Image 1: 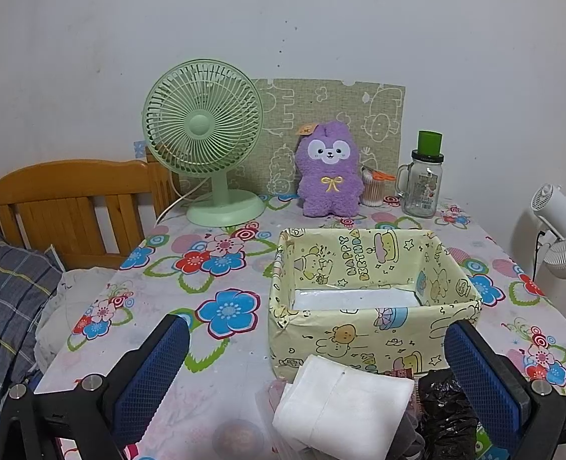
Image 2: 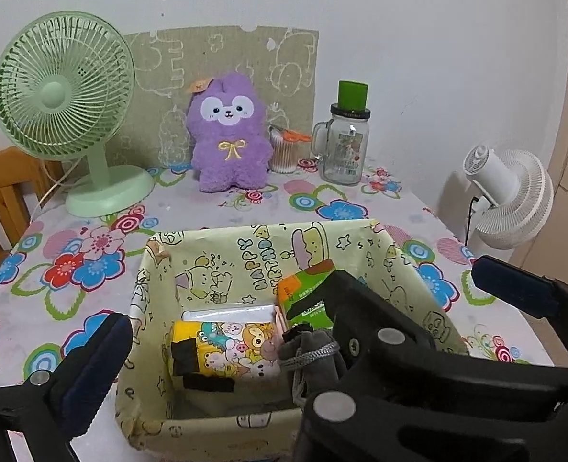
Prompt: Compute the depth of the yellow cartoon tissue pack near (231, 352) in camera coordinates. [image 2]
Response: The depth is 18.3 centimetres.

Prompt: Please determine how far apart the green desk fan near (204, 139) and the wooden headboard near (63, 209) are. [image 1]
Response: ~62.9 centimetres

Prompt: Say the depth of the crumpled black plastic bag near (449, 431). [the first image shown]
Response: Around 17.3 centimetres.

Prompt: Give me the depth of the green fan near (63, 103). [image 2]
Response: Somewhere near 26.3 centimetres.

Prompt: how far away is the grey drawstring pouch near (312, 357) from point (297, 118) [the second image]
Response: 53.0 centimetres

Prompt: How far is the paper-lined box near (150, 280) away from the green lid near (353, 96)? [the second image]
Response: Close to 42.7 centimetres.

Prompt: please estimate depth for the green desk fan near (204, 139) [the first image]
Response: About 49.7 centimetres.

